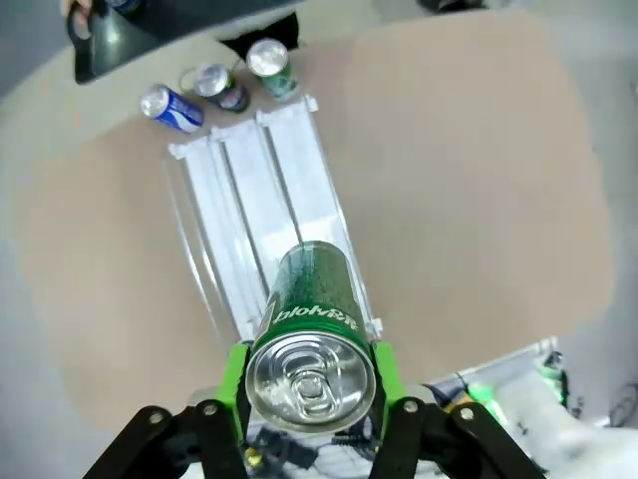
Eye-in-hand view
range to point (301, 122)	54.1 cm
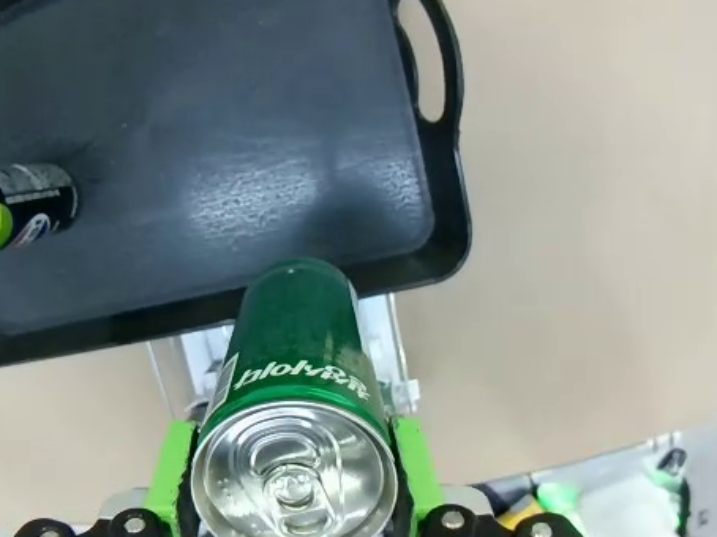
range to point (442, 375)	58.4 cm
